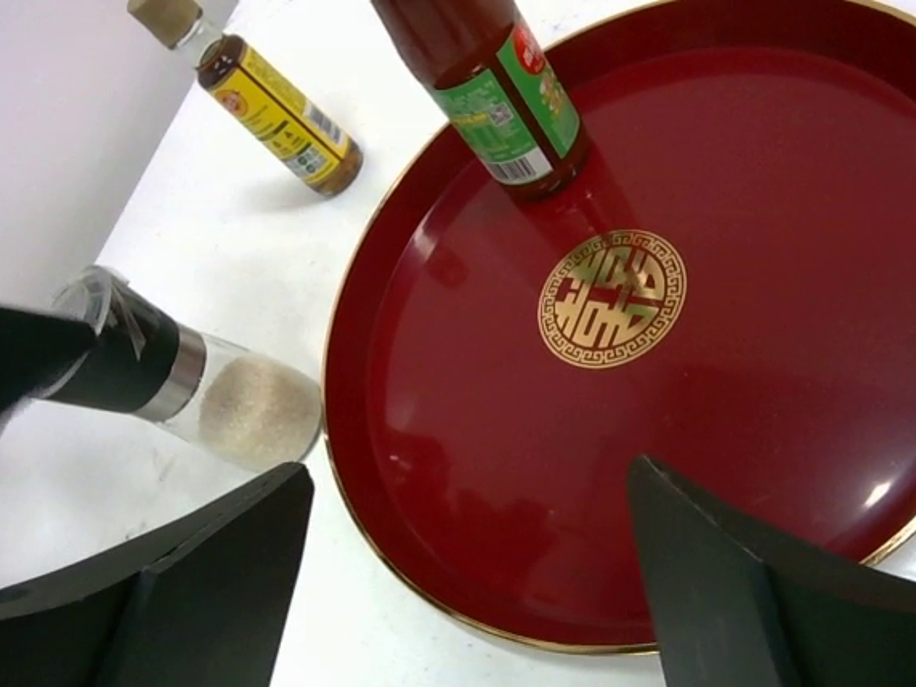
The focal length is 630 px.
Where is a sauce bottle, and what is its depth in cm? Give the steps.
Location: (474, 52)
Endpoints: (441, 108), (540, 50)
Span in the image = sqrt((540 - 441)**2 + (108 - 50)**2) = 115 px
Actual span ~ 5.0 cm
Depth = focal length * actual span / span in the image = 630 * 5.0 / 115 = 27.4 cm
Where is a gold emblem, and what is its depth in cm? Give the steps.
Location: (612, 297)
Endpoints: (545, 343), (678, 255)
Span in the image = sqrt((678 - 545)**2 + (343 - 255)**2) = 159 px
Actual span ~ 7.0 cm
Depth = focal length * actual span / span in the image = 630 * 7.0 / 159 = 27.7 cm
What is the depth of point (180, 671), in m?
0.086
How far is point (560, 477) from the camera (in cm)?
26.3
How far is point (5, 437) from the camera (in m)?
0.573
